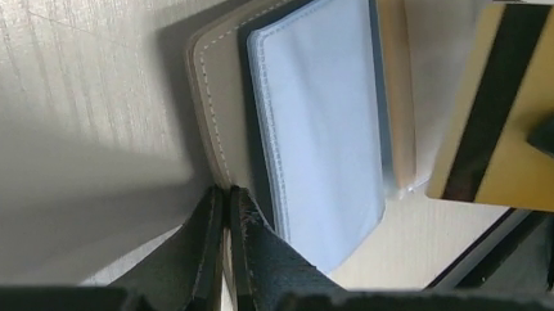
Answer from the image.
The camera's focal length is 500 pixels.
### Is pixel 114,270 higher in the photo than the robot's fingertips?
No.

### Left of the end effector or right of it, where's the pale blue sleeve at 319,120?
In this image, the pale blue sleeve at 319,120 sits on the gripper's right.

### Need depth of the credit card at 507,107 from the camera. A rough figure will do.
The credit card at 507,107 lies at roughly 17 cm from the camera.

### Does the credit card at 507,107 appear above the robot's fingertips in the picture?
Yes.

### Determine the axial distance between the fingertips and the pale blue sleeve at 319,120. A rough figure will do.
Along the tool axis, the pale blue sleeve at 319,120 sits beyond the tool tip by 2 cm.

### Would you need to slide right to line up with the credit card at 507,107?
Yes.

